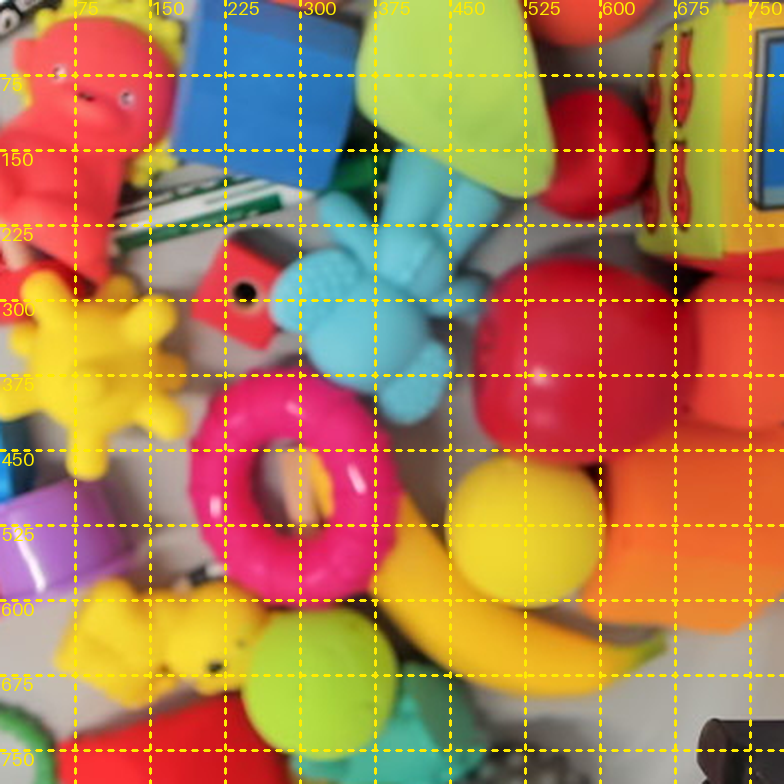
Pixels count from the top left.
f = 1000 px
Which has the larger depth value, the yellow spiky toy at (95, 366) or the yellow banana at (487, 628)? the yellow banana
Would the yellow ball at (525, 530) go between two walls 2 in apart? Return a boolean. false
